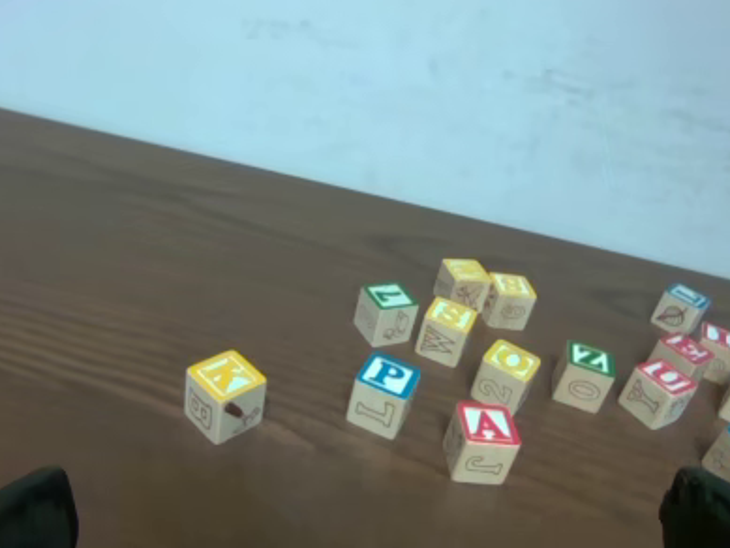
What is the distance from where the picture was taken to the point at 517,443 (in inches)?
12.00

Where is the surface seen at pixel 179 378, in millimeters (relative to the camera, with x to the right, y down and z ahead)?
(-105, 59, 342)

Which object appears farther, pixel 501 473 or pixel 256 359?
pixel 256 359

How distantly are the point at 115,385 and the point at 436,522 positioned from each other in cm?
18.3

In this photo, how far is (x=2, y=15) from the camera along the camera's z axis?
1.934 ft

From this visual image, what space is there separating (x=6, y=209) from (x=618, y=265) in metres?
0.534

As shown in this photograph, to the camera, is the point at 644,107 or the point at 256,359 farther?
the point at 644,107

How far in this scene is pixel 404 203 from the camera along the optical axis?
2.019ft

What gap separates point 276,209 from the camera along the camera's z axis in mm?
551

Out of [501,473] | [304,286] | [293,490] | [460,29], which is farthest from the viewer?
[460,29]

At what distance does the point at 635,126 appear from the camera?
0.559 m

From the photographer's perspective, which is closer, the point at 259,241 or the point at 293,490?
the point at 293,490

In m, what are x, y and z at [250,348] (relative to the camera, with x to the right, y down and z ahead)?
(-0.071, 0.046, 0.377)

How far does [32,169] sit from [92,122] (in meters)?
0.124

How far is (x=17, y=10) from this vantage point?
23.05 inches

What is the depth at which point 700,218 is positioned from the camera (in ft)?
1.943

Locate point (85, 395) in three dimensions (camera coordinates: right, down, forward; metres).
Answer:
(-0.147, 0.064, 0.317)

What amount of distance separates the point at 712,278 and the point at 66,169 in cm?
62.2

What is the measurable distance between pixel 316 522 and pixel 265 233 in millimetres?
277

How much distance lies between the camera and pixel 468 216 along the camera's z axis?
621 millimetres

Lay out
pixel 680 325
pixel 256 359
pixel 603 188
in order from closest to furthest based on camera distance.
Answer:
1. pixel 256 359
2. pixel 680 325
3. pixel 603 188

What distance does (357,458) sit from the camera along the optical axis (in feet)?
1.037

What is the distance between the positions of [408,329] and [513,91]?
0.276 m
